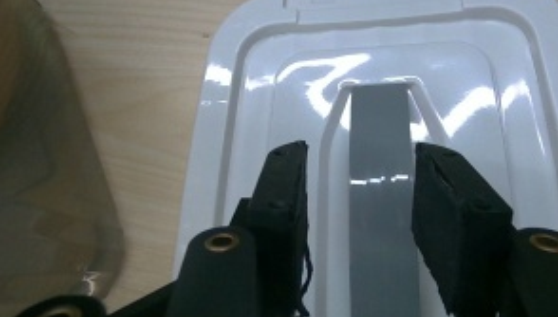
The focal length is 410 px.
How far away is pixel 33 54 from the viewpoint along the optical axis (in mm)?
247

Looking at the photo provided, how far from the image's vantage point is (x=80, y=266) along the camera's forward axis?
0.197 m

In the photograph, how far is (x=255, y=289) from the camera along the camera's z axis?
6.1 cm

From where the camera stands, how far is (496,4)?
17.4cm

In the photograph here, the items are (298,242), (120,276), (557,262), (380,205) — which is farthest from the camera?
(120,276)

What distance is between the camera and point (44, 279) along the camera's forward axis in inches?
7.83

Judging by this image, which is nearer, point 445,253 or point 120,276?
point 445,253

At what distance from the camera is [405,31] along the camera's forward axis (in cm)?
18.8

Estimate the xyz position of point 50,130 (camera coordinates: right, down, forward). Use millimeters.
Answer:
(-116, -15, 225)

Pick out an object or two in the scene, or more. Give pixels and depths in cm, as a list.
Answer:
- grey handle (384, 234): 14.6 cm

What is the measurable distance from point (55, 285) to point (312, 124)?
13.5 centimetres

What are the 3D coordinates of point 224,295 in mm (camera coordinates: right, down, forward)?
(-7, 19, 60)

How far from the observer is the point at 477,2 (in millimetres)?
177

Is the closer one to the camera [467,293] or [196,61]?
[467,293]

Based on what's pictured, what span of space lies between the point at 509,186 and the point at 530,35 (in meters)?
0.069

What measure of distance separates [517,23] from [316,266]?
0.138m

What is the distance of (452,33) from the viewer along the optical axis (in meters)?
0.181

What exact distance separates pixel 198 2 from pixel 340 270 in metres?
0.163
